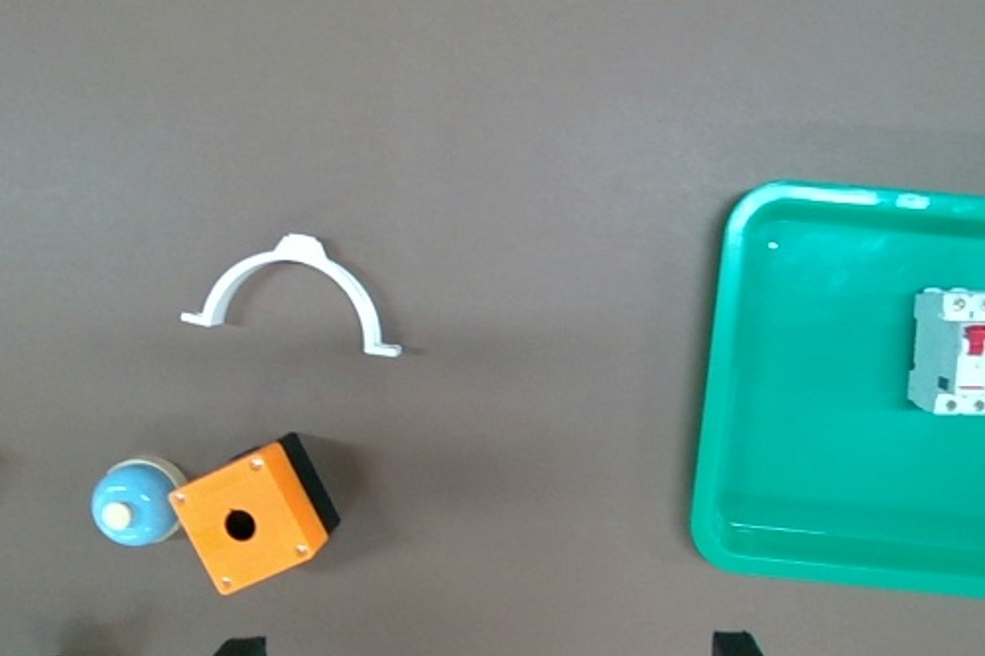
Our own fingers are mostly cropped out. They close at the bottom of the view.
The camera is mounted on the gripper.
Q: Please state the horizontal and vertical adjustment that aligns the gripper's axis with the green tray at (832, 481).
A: 0.219 m right, then 0.060 m down.
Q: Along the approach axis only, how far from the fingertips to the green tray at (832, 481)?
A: 0.363 m.
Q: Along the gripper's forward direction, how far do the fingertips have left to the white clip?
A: 0.370 m.
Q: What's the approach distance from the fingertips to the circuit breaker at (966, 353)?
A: 0.288 m.
